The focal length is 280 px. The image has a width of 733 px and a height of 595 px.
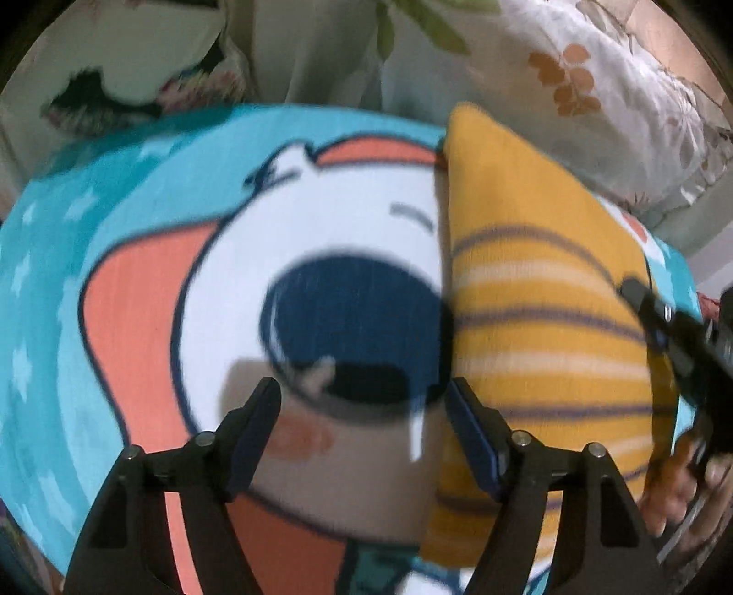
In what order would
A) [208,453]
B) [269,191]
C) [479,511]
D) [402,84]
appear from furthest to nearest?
[402,84] > [269,191] > [479,511] > [208,453]

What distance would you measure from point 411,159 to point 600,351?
18.6 centimetres

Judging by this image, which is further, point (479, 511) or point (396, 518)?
point (396, 518)

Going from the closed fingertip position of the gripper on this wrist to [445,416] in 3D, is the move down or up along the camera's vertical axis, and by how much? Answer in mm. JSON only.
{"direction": "down", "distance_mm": 24}

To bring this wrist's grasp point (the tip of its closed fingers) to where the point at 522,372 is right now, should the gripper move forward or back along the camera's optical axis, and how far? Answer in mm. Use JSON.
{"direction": "back", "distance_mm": 30}

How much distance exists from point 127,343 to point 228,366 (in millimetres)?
72

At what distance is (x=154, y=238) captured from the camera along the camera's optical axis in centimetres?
14.9

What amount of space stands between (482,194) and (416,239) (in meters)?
0.05

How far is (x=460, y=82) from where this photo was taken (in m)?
0.17

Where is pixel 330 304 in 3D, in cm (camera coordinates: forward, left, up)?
(14.8, 1.7, 0.0)

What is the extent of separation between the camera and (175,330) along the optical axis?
0.429ft

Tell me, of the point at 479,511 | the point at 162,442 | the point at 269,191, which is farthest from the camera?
the point at 269,191

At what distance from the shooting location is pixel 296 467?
0.384ft

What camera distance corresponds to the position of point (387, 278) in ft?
0.51

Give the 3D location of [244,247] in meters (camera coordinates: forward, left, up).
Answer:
(0.154, 0.070, 0.034)

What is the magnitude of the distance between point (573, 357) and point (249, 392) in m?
0.15

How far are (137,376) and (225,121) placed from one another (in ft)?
0.76

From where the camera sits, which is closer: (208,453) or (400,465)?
(208,453)

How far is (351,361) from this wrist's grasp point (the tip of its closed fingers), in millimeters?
12

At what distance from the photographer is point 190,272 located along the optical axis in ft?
0.47

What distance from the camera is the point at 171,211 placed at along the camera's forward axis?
0.16 meters

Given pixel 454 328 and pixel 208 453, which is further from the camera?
pixel 454 328

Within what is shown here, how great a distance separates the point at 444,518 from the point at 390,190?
19.5cm

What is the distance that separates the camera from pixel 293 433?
0.404 ft

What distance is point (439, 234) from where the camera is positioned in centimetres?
17.4

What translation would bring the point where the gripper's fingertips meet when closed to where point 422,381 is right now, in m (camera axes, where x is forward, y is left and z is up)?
(0.009, -0.031, -0.005)

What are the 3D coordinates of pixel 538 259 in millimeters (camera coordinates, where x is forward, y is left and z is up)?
(111, -81, 21)
